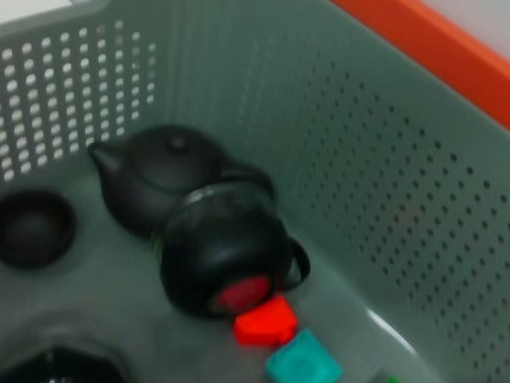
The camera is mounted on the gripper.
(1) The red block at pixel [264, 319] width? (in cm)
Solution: 3.6 centimetres.
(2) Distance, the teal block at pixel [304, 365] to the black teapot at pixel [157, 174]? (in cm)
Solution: 13.9 centimetres.
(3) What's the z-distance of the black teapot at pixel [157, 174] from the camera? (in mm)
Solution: 361 millimetres.
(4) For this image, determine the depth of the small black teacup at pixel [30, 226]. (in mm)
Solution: 361 millimetres.
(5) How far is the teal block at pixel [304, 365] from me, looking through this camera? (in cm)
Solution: 35.5 centimetres.
